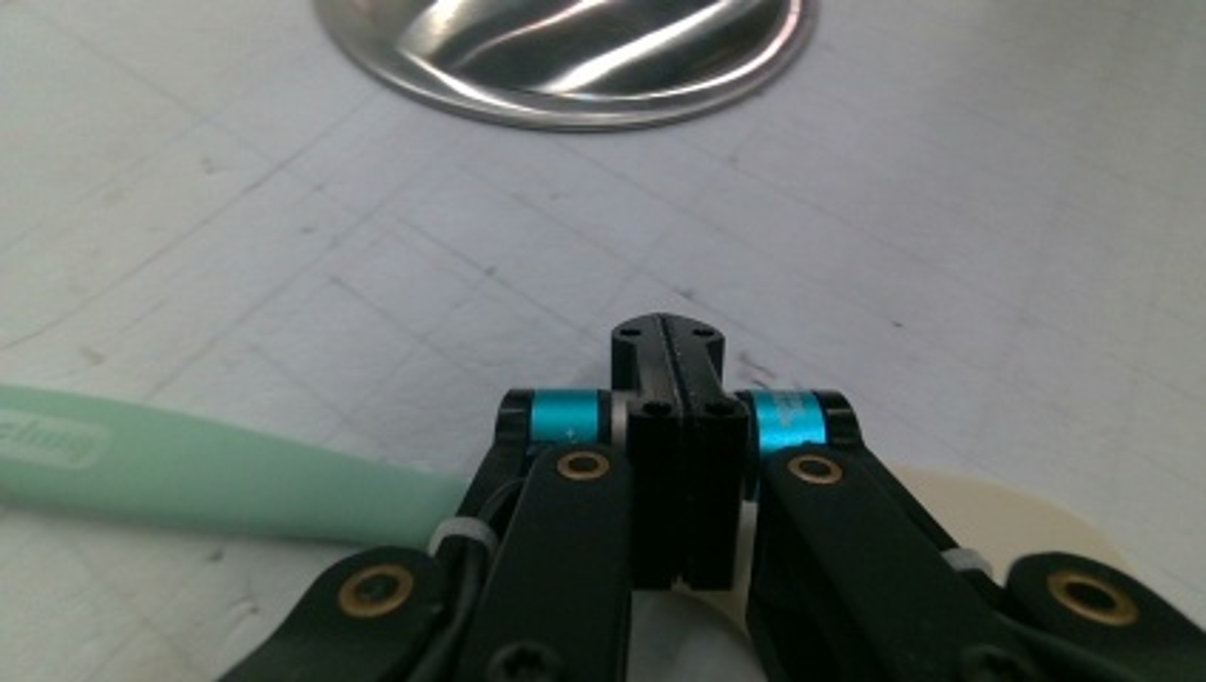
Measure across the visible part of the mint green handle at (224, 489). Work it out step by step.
Real span ≈ 1.7 cm
Edges: (218, 530), (234, 426)
Span in pixels = sqrt((234 - 218)^2 + (530 - 426)^2) = 105 px
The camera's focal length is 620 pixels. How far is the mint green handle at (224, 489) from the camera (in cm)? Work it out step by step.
Depth = focal length * real span / span in pixels = 620 * 1.7 / 105 = 10.0 cm
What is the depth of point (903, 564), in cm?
5.3
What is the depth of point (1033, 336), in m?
0.127
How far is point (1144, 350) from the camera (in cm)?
12.7
